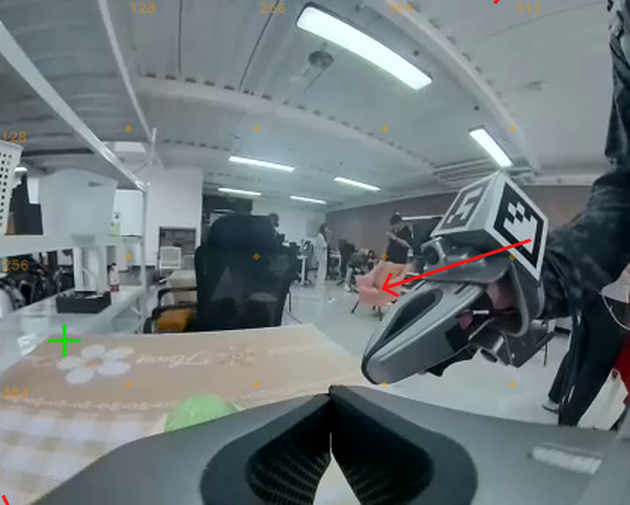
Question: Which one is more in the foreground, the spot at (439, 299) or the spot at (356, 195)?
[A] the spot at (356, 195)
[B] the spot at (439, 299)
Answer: [B]

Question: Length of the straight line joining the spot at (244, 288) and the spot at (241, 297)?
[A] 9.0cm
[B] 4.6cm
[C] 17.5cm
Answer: [B]

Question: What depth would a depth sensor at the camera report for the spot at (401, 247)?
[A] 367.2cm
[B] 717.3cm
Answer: [A]

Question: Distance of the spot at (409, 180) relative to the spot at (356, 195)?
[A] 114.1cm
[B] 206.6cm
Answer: [A]

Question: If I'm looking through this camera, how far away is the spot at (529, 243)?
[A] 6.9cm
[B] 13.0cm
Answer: [B]

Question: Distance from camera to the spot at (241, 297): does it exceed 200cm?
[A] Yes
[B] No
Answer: [B]

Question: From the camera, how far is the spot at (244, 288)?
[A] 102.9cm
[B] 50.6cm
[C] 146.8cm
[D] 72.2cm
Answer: [A]

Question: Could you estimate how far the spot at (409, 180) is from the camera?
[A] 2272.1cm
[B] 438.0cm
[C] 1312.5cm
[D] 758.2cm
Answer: [B]

